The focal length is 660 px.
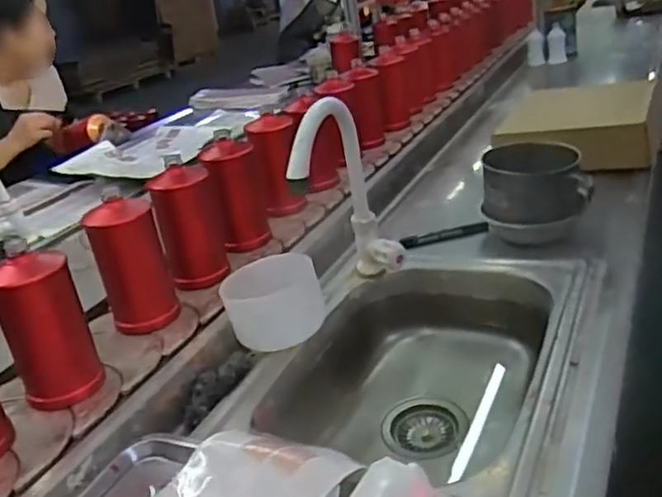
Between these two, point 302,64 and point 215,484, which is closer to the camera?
point 215,484

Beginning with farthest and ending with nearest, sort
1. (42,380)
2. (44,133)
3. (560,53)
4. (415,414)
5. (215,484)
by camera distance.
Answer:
1. (560,53)
2. (44,133)
3. (415,414)
4. (42,380)
5. (215,484)

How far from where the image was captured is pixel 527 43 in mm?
2071

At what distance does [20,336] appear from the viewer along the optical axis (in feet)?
2.403

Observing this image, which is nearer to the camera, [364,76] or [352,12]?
[364,76]

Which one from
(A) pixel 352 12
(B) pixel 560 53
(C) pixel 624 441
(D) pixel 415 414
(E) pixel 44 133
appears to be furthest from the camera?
(A) pixel 352 12

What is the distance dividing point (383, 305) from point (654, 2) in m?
2.223

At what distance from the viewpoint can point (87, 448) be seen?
0.665 metres

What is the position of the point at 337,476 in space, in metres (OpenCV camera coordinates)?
(0.006, 0.204, 0.585)

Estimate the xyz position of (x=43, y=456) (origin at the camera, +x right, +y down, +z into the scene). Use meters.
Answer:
(-0.293, 0.211, 0.667)

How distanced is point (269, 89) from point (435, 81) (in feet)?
2.304

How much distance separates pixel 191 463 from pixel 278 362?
18.9 centimetres

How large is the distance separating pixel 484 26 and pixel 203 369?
5.955ft

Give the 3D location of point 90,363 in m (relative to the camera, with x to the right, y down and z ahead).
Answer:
(-0.286, 0.137, 0.778)

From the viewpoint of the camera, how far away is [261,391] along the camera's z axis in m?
0.762

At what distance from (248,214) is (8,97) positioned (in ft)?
3.388

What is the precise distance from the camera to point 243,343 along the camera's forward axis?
0.821 metres

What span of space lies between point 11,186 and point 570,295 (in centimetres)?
137.6

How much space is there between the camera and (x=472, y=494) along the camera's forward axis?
56.5cm

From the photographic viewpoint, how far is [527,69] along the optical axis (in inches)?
81.08

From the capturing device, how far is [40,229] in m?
1.326

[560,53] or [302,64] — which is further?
[302,64]

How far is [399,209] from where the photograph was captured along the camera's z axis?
3.978 ft
